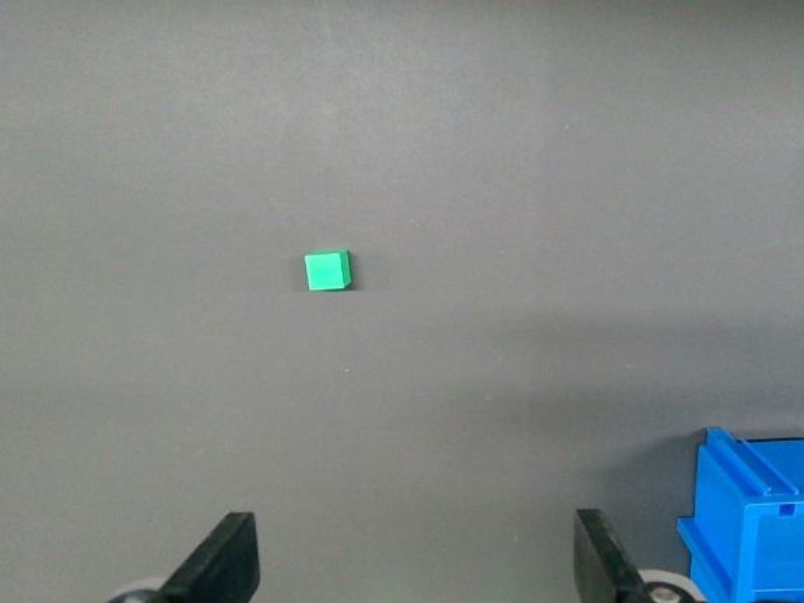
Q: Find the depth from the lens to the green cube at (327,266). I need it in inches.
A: About 21.2 inches.
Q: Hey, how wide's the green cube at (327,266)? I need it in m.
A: Best guess: 0.043 meters.
